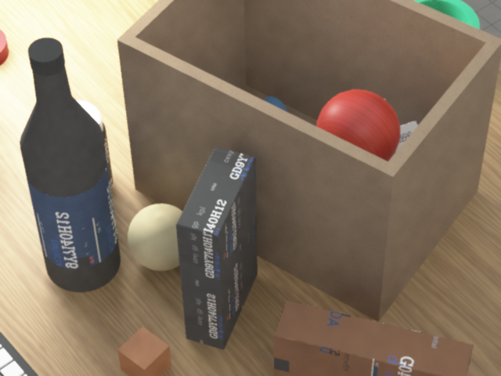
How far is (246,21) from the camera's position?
1.482 metres

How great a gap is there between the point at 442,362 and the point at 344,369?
90mm

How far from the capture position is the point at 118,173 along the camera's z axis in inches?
58.41

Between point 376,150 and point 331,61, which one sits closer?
point 376,150

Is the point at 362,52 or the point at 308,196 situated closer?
the point at 308,196

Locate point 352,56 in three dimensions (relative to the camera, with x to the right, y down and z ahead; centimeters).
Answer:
(10.4, -13.4, 141.6)

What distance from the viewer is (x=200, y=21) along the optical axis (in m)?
1.398

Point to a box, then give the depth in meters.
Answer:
(218, 247), 1.213 meters

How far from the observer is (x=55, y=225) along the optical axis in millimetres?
1305

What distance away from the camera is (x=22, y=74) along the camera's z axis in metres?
1.580

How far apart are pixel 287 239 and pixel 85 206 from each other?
203 millimetres

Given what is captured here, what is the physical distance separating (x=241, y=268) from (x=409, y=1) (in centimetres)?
30.0

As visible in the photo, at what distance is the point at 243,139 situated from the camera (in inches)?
50.64

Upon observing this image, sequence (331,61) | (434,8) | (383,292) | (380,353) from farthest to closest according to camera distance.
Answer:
1. (434,8)
2. (331,61)
3. (383,292)
4. (380,353)

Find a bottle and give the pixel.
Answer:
[68, 178]

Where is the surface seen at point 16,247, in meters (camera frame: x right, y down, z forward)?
(-0.239, 0.061, 1.422)

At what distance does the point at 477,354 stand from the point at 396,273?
0.357ft

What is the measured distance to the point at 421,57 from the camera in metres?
1.356

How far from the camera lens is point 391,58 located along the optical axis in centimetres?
138.3
